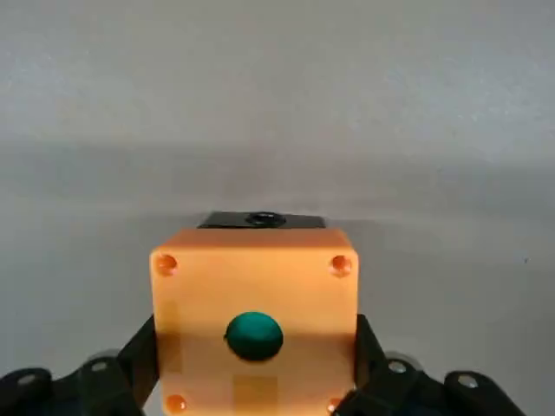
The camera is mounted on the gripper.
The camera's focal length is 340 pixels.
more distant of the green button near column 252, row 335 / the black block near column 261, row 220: black block
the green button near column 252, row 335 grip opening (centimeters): 2.2
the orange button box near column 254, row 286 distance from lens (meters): 0.127
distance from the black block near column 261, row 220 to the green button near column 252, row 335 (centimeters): 7.2
